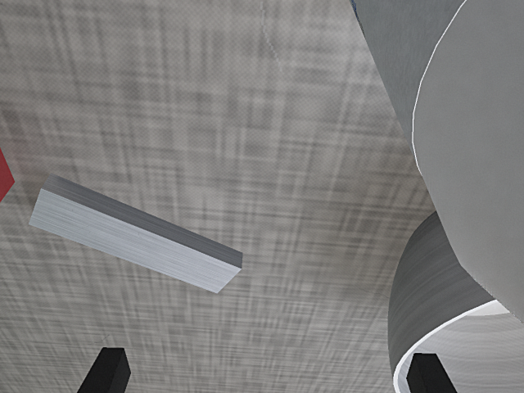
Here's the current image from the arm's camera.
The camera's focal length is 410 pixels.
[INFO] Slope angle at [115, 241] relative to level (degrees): 0°
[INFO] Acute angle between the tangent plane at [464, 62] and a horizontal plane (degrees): 90°
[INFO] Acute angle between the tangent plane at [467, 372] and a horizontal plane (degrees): 77°
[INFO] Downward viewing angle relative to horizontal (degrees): 47°
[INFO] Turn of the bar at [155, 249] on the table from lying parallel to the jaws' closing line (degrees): 33°
